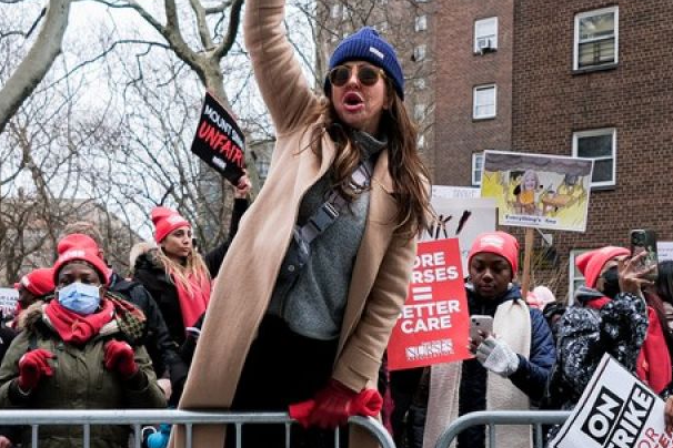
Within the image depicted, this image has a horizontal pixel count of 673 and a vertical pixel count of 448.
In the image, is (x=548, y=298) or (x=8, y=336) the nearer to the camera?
(x=8, y=336)

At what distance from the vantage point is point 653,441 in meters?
3.75

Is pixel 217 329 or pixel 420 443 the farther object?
pixel 420 443

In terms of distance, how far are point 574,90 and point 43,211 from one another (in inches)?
486

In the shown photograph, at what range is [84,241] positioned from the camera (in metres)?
5.67

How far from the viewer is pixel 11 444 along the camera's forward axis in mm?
5518

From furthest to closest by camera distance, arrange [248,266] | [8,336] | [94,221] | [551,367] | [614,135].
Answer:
[94,221] → [614,135] → [8,336] → [551,367] → [248,266]

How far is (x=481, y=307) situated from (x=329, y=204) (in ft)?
7.67

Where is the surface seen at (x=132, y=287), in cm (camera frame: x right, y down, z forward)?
(-119, 37, 613)

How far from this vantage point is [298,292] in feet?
10.7

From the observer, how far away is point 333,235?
3.32m

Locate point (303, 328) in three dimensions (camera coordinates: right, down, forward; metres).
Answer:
(-0.10, 0.33, 3.28)

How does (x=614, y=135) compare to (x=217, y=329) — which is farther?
(x=614, y=135)

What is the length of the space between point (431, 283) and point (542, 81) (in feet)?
65.8

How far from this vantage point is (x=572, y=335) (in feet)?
14.1

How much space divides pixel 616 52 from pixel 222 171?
1648cm

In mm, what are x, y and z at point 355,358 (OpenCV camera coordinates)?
(60, 422, 3307)

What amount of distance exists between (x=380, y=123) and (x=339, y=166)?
0.29 m

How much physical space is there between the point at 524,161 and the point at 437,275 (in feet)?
15.2

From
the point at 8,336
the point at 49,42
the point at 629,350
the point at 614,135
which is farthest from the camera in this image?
the point at 614,135

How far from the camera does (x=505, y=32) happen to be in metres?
32.9

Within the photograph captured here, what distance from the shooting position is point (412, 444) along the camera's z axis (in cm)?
573

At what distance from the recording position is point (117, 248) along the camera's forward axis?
32689 millimetres
